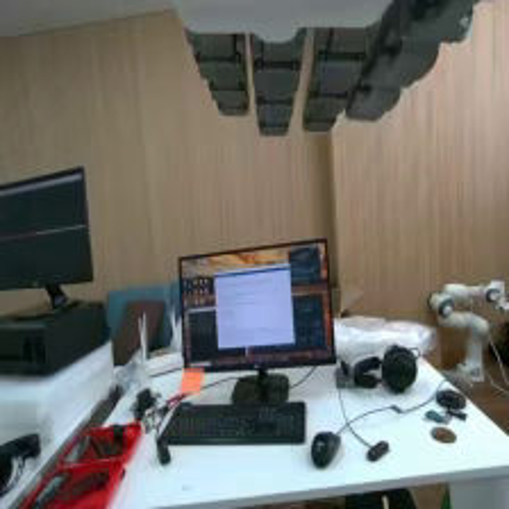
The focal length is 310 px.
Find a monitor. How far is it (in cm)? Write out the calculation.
Location: (255, 305)
Edges: (184, 326), (329, 315)
Size in pixels = √((329 − 184)² + (326 − 315)²) = 145 px
Real size ≈ 49.9 cm
Distance = focal length × real size / size in pixels = 310 × 49.9 / 145 = 106.7 cm
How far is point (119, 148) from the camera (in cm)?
254.8
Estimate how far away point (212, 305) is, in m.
1.08
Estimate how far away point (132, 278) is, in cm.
258.1
